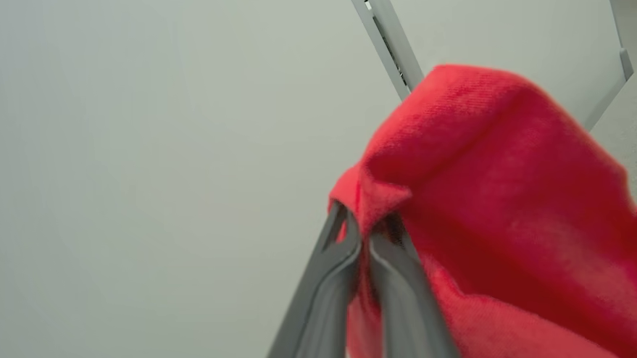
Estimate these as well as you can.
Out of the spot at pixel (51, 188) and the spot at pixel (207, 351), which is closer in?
The spot at pixel (51, 188) is nearer the lens.

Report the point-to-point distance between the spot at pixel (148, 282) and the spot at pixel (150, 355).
About 0.107 m apart.

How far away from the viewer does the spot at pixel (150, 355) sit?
0.525 m, roughly.

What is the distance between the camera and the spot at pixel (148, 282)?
Roughly 0.521 m from the viewpoint.

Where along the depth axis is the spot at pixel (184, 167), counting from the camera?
0.536 m.

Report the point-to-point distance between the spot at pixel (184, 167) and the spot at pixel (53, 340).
0.276 m

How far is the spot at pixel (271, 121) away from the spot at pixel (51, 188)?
Best guess: 0.309 m.

